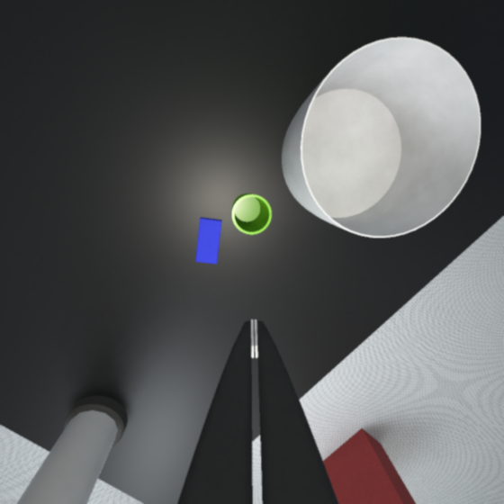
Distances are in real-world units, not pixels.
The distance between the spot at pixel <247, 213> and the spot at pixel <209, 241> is 6.5 cm.
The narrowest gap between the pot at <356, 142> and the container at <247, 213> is 3.7 cm.
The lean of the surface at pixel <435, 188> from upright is 1°.
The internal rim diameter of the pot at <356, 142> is 17.4 cm.
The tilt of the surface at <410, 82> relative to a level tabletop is 88°.
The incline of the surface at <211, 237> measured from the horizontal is 0°.
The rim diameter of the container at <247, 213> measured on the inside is 3.9 cm.
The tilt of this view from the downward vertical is 15°.
